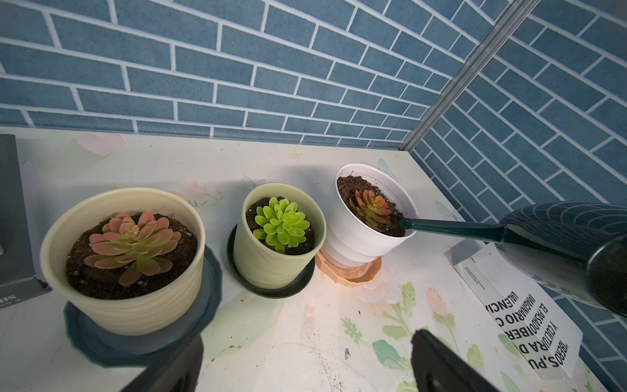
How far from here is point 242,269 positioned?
268mm

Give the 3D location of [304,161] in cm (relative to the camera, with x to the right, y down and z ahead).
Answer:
(-0.5, -9.6, 47.9)

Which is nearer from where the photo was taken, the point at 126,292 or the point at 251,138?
the point at 126,292

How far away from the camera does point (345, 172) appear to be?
31.8 cm

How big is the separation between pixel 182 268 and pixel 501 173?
0.758 m

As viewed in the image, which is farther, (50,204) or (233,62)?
(233,62)

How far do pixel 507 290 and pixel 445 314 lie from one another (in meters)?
0.155

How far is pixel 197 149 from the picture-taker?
1.261ft

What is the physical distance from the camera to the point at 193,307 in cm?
24.0

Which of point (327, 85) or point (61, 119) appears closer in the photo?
point (61, 119)

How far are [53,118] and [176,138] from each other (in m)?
0.158

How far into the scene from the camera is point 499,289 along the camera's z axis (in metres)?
0.425

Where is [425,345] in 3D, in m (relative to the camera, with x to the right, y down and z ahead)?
(0.042, 0.045, 0.077)

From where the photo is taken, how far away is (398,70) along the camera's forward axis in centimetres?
49.8

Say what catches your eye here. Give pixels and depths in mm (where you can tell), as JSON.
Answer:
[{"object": "white pot", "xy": [366, 244], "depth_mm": 274}, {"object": "red succulent", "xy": [371, 206], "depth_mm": 297}, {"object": "watering can", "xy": [559, 227]}]

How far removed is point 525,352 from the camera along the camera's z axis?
0.403 metres

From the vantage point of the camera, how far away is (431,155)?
2.337ft

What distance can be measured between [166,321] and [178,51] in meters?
0.340
